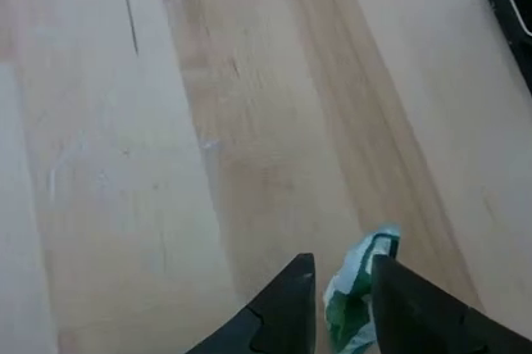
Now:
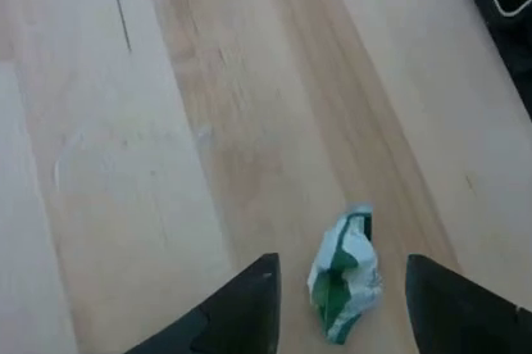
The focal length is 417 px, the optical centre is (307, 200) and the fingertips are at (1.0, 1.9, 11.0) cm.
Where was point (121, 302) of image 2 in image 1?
[113, 324]
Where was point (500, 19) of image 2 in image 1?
[526, 40]
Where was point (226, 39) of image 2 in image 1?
[240, 47]
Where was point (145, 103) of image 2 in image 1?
[151, 111]
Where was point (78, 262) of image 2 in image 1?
[69, 278]
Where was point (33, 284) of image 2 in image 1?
[18, 300]
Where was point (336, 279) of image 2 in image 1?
[356, 301]
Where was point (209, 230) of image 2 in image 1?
[213, 249]
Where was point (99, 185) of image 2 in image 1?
[96, 196]
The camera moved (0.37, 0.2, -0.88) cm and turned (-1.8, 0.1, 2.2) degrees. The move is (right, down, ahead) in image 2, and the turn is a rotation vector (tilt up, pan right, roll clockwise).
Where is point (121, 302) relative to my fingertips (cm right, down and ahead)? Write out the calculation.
Match in image 1: (113, 324)
Lens distortion: small
Corrected for the turn = (113, 324) rotated by (1.8, -0.1, -2.2) degrees = (118, 317)
Disparity in y = 317 − 302 = 15 px
Pixels from centre = 317 − 200 = 117 px
Depth = (focal length × move down − pixels from centre × move ahead) / disparity = (417 × 0.2 − 117 × (-0.88)) / 15 = (83.4 − (-102.96)) / 15 = 186.36 / 15 = 12.4 cm
Right of the camera = (x − centre x) × depth / focal length = (121 − 307) × 12.4 / 417 = -5.5 cm
Down from the camera = (y − centre y) × depth / focal length = (302 − 200) × 12.4 / 417 = 3.0 cm
From the fingertips = (right, down, depth) − fingertips = (-5.5, 3.0, 12.4) − (1.0, 1.9, 11.0) = (-6.5, 1.1, 1.4) cm
Is that point where the fingertips would close? no
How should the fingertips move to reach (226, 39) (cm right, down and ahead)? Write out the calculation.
Match in image 1: (240, 47)
Lens distortion: small
Corrected for the turn = (240, 47) rotated by (1.8, -0.1, -2.2) degrees = (232, 35)
Disparity in x = 232 − 226 = 6 px, too small to triangulate
Estimated depth ≈ 14.9 cm
Right of the camera = (x − centre x) × depth / focal length = (226 − 307) × 14.9 / 417 = -2.9 cm
Down from the camera = (y − centre y) × depth / focal length = (39 − 200) × 14.9 / 417 = -5.8 cm
From the fingertips = (right, down, depth) − fingertips = (-2.9, -5.8, 14.9) − (1.0, 1.9, 11.0) = (-3.9, -7.7, 3.9) cm
Is that point where the fingertips would close? no
